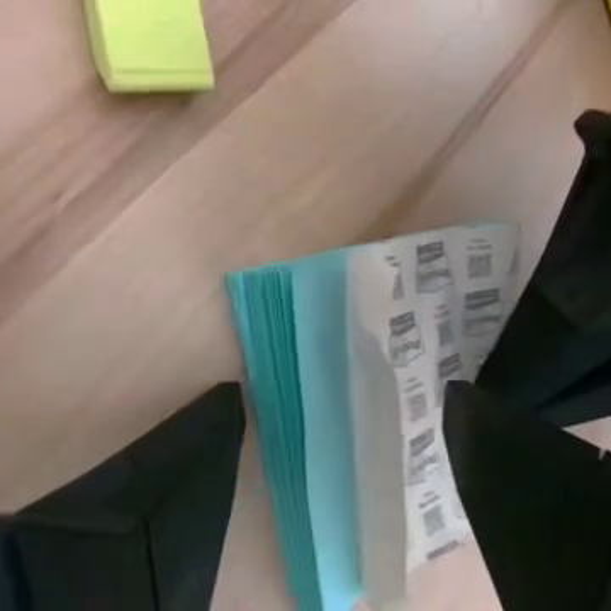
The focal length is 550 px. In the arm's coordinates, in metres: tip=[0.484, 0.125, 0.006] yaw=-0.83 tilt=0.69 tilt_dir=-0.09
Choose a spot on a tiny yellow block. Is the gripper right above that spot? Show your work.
Tiny yellow block: pixel (146, 33)
Where the gripper would land: (309, 398)
Offset right in the picture: about -0.040 m
Offset up in the picture: about 0.066 m
Picture right, in the arm's axes = (cos(yaw), sin(yaw)) = (cos(-0.83), sin(-0.83)) = (0.675, -0.738)
Picture up, in the arm's axes = (-sin(yaw), cos(yaw)) = (0.738, 0.675)
Move = offset right * picture right + offset up * picture up = -0.040 * (0.675, -0.738) + 0.066 * (0.738, 0.675) = (0.022, 0.074) m
Goal = tip + move = (0.484, 0.125) + (0.022, 0.074) = (0.506, 0.199) m
Length of the move = sqrt(0.022^2 + 0.074^2) = 0.077 m
Lined up (within 0.02 m)? 0.077 >= 0.02, so no
